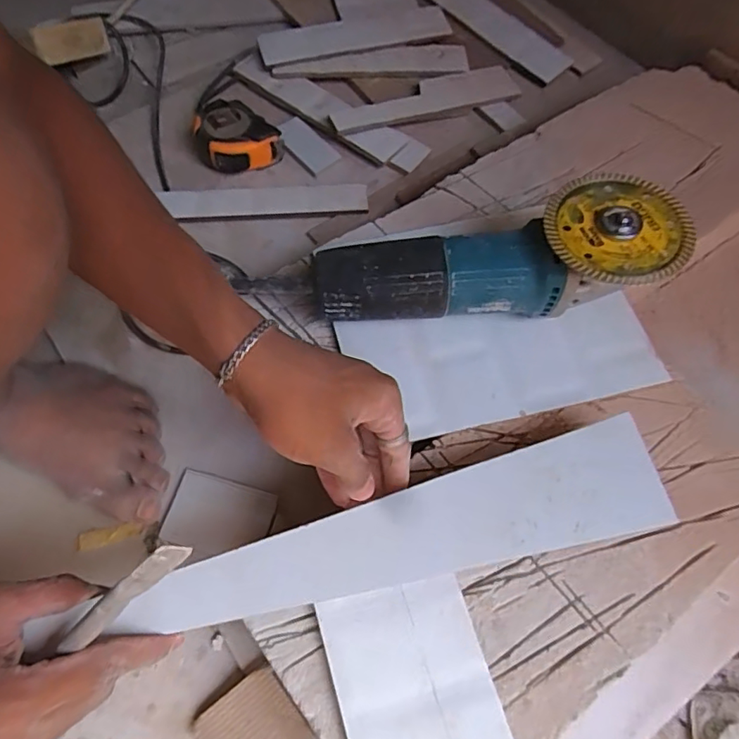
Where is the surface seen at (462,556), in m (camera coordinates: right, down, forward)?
(0.057, 0.120, 0.355)

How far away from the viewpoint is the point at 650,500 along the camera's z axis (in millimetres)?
387

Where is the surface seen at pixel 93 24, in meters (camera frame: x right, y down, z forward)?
(-0.355, -0.438, 0.696)

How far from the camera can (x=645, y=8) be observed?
745 millimetres

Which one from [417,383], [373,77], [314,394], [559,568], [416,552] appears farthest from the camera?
[373,77]

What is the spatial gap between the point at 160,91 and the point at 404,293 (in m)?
0.502

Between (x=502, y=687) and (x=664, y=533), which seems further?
(x=664, y=533)

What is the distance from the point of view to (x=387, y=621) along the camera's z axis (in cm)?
36.5

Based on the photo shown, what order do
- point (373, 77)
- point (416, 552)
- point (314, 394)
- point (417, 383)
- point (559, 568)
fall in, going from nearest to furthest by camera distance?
point (314, 394) < point (416, 552) < point (559, 568) < point (417, 383) < point (373, 77)

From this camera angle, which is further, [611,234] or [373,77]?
[373,77]

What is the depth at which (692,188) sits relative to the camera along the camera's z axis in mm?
574

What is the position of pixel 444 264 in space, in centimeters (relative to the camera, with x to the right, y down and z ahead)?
(5.3, -7.7, 42.4)

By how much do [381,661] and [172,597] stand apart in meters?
0.141

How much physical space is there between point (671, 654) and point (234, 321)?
0.420 meters

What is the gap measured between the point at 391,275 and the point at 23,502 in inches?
15.08

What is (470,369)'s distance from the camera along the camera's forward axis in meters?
0.457

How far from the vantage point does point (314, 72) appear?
70.2cm

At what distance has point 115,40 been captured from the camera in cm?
71.6

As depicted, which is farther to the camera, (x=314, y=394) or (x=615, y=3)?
(x=615, y=3)

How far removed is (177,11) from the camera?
0.742 m

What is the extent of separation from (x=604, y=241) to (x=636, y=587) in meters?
0.243

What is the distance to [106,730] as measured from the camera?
0.396 metres

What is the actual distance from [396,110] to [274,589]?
55.5cm
